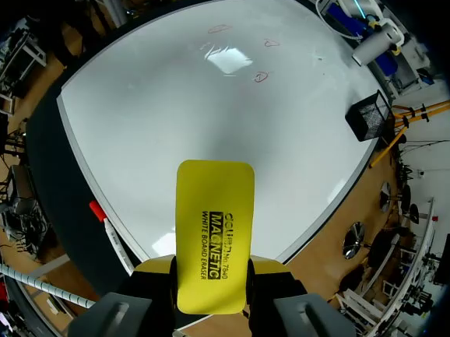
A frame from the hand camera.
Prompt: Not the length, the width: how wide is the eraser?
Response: 4.3 cm

